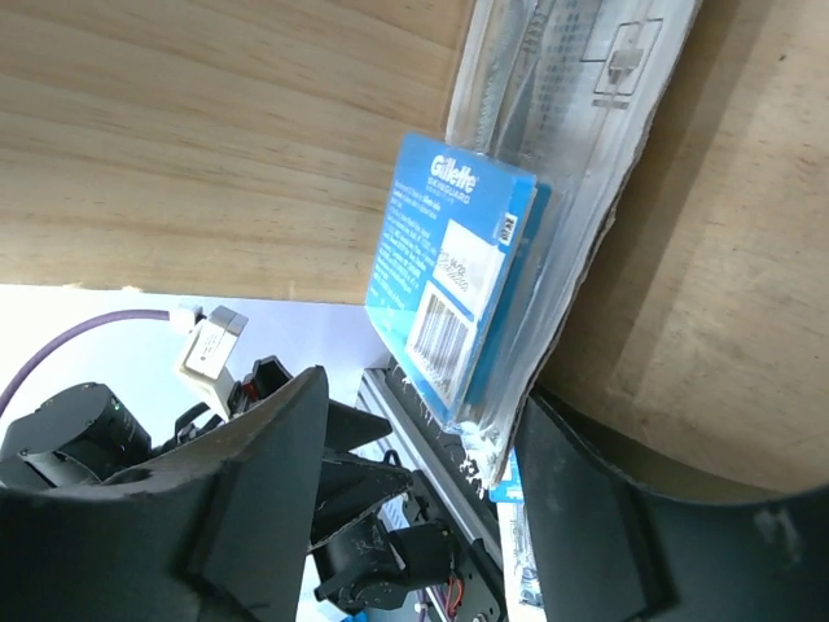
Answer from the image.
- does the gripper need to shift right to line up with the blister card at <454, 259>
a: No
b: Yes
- b: Yes
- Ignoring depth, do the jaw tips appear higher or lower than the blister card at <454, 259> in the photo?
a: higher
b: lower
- b: lower
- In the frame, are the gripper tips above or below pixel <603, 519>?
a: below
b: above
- b: above
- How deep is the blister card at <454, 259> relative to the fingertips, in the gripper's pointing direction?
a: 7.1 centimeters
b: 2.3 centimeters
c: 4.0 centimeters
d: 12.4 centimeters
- b: 2.3 centimeters
